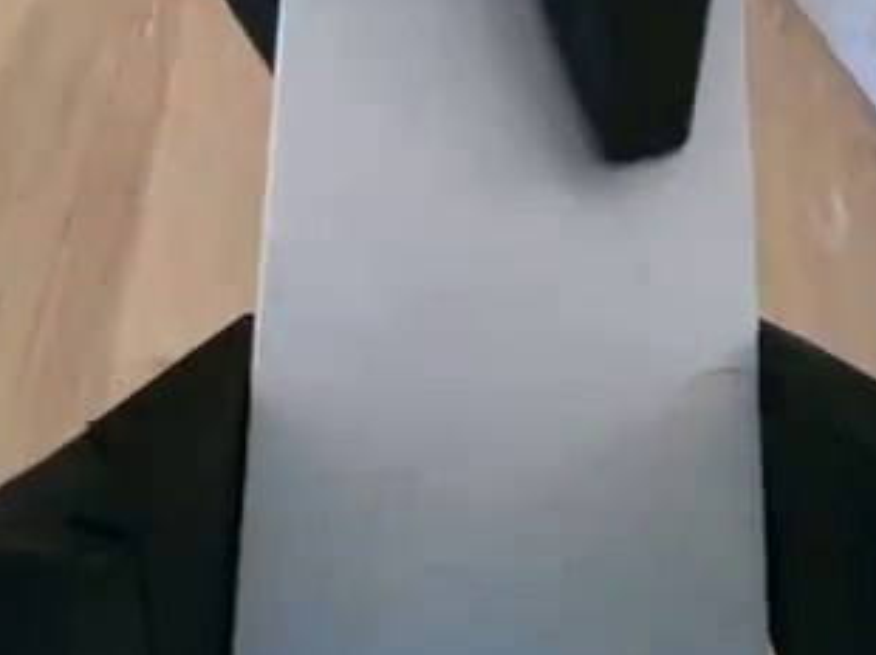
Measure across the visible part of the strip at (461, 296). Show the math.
Actual size ≈ 4.8 cm
Edges: (258, 296), (753, 296)
Size in pixels = 753 - 258 = 495 px
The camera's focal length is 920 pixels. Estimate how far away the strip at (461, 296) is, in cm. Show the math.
Depth = focal length × actual size / size in pixels = 920 × 4.8 / 495 = 8.9 cm
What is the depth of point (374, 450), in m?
0.08
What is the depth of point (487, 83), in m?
0.09
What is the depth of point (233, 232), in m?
0.25
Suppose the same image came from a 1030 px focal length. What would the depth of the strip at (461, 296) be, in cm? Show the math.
Depth = focal length × actual size / size in pixels = 1030 × 4.8 / 495 = 10.0 cm
